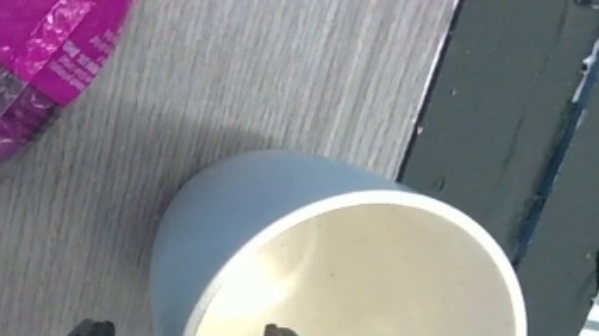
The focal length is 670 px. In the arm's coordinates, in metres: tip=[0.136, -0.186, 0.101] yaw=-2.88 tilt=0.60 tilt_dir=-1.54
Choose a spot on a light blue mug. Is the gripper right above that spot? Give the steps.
Light blue mug: pixel (353, 318)
Where the gripper would land: (183, 324)
Offset right in the picture ≈ 0.061 m
Offset up in the picture ≈ -0.022 m
Picture right, in the arm's axes = (cos(yaw), sin(yaw)) = (cos(-2.88), sin(-2.88)) = (-0.966, -0.259)
Picture up, in the arm's axes = (-sin(yaw), cos(yaw)) = (0.259, -0.966)
Move = offset right × picture right + offset up × picture up = 0.061 × (-0.966, -0.259) + (-0.022) × (0.259, -0.966) = (-0.065, 0.005) m
Goal = tip + move = (0.136, -0.186) + (-0.065, 0.005) = (0.071, -0.181) m
Distance to move = √((-0.065)² + 0.005²) = 0.065 m
Lined up (within 0.02 m)? 0.065 ≥ 0.02, so no
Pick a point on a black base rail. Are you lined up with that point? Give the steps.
Black base rail: pixel (574, 46)
Where the gripper would land: (183, 324)
Offset right in the picture ≈ 0.156 m
Offset up in the picture ≈ 0.063 m
Picture right, in the arm's axes = (cos(yaw), sin(yaw)) = (cos(-2.88), sin(-2.88)) = (-0.966, -0.259)
Picture up, in the arm's axes = (-sin(yaw), cos(yaw)) = (0.259, -0.966)
Move = offset right × picture right + offset up × picture up = 0.156 × (-0.966, -0.259) + 0.063 × (0.259, -0.966) = (-0.134, -0.101) m
Goal = tip + move = (0.136, -0.186) + (-0.134, -0.101) = (0.002, -0.287) m
Distance to move = √((-0.134)² + (-0.101)²) = 0.168 m
Lined up (within 0.02 m)? 0.168 ≥ 0.02, so no
